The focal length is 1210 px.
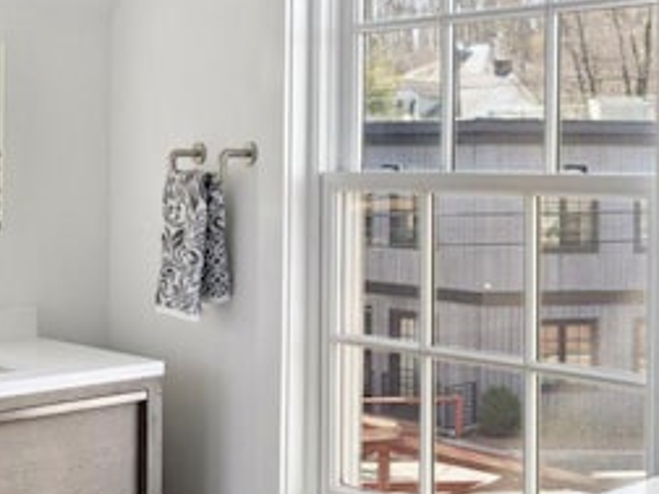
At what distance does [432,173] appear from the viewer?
2.52m

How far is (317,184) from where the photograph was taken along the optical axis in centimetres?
279

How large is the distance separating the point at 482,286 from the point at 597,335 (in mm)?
301

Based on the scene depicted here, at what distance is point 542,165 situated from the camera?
2.31 metres

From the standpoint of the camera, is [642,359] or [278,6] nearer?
[642,359]

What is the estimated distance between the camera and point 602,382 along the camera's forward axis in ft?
7.24

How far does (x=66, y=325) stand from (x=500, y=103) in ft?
4.86

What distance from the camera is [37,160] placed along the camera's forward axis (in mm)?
3261

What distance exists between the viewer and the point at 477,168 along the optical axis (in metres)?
2.44

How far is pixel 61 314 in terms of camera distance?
10.9ft

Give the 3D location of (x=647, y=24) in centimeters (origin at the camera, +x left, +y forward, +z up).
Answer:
(-57, 211, 40)

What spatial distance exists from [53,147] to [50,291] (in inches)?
14.8

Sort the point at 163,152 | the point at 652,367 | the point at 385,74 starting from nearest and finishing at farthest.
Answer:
the point at 652,367, the point at 385,74, the point at 163,152

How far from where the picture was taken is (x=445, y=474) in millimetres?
2544

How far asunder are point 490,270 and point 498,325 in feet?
0.36

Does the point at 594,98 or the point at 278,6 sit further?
the point at 278,6

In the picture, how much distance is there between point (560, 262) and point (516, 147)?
0.25 metres

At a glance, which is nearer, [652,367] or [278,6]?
[652,367]

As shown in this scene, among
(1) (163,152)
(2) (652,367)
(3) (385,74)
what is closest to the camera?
(2) (652,367)

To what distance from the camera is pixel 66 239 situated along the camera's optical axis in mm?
3329

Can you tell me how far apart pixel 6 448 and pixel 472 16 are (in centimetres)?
131

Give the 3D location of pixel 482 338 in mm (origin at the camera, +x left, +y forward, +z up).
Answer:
(-311, 2449, -186)

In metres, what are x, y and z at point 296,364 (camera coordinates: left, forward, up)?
(0.07, 2.82, -0.27)
